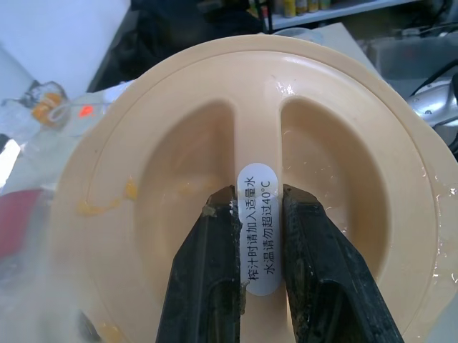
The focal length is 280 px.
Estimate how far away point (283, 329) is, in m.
0.09
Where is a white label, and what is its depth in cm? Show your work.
Location: (256, 214)
Opposite edges: (257, 163), (262, 295)
Apparent size = √((262 − 257)² + (295 − 163)²) = 132 px
True size ≈ 4.0 cm
Depth = focal length × true size / apparent size = 280 × 4.0 / 132 = 8.5 cm
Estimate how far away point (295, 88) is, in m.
0.10
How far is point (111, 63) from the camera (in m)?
0.93
